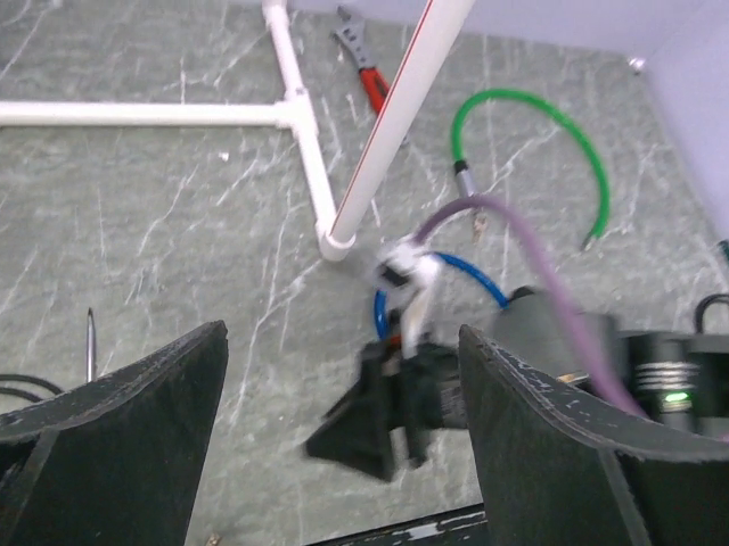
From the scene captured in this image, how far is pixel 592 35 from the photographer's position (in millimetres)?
907

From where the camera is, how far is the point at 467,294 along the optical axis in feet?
2.030

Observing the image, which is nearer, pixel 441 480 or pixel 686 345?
pixel 686 345

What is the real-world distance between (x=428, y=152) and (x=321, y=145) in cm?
15.5

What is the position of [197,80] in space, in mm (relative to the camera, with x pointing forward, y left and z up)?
(627, 214, 247)

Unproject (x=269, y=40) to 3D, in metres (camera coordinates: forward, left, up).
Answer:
(0.691, 0.134, 0.328)

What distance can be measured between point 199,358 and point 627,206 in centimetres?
80.9

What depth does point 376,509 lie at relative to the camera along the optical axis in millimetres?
485

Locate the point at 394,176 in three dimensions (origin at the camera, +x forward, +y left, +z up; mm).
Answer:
(659, -40, 128)

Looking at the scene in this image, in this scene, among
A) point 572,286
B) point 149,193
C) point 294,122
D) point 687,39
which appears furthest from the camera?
point 687,39

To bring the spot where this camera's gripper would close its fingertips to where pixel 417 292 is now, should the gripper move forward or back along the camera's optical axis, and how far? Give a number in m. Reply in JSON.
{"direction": "forward", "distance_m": 0.183}

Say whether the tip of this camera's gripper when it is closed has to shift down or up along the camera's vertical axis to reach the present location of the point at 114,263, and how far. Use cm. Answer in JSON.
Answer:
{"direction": "up", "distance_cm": 2.8}

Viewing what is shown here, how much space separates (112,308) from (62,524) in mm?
467

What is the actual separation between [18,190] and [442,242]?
48.2cm

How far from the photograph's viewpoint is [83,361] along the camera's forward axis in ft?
1.504

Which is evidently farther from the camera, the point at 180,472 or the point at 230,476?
the point at 230,476

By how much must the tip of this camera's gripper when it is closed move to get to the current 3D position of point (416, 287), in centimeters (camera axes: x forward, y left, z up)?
(18.1, -4.1, 0.9)

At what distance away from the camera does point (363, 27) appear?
76.2 cm

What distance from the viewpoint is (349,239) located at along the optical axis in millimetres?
536

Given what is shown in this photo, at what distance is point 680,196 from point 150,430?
3.111 feet

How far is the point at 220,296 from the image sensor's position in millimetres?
523

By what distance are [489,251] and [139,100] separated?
1.567ft

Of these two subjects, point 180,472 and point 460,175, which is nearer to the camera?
point 180,472

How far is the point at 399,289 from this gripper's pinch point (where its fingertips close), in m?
0.186

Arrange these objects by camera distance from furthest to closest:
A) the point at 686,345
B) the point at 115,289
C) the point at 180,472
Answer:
the point at 115,289
the point at 686,345
the point at 180,472

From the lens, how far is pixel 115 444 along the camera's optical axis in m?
0.081

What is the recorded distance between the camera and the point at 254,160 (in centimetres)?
60.5
